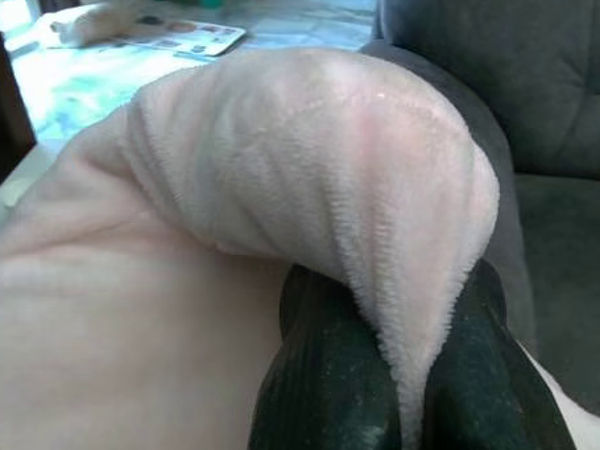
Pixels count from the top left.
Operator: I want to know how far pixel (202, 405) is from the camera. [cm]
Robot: 10.4
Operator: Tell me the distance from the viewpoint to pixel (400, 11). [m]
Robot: 0.764
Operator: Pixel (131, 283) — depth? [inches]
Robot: 4.4
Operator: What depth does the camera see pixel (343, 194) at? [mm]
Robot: 62
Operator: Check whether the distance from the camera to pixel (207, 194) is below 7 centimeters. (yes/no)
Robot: No
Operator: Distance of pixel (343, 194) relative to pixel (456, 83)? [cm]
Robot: 72.5
